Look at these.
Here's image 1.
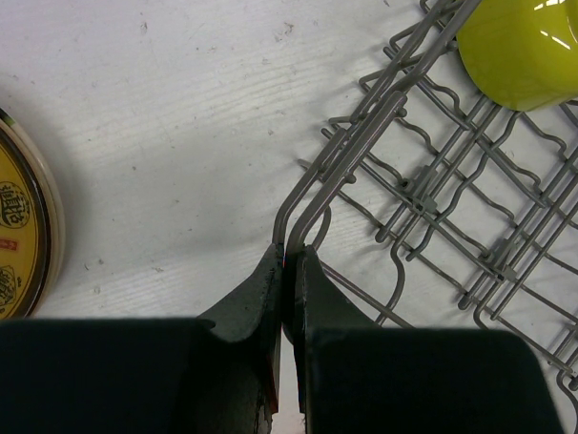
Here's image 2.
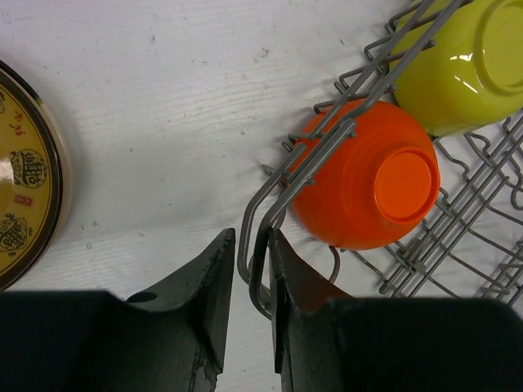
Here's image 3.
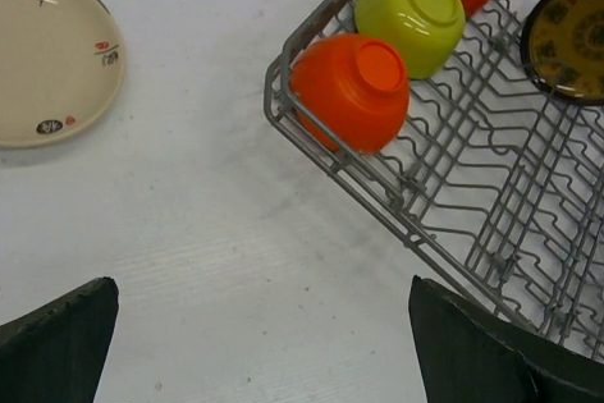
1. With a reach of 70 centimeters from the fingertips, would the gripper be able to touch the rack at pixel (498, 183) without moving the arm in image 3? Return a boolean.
True
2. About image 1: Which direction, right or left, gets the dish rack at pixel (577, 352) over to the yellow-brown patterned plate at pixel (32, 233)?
Left
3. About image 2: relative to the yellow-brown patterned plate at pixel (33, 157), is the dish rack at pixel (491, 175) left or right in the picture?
Right
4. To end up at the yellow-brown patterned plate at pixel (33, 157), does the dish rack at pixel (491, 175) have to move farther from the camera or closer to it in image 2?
Closer
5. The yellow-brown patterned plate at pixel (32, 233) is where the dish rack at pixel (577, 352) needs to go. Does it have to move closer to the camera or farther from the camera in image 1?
Closer
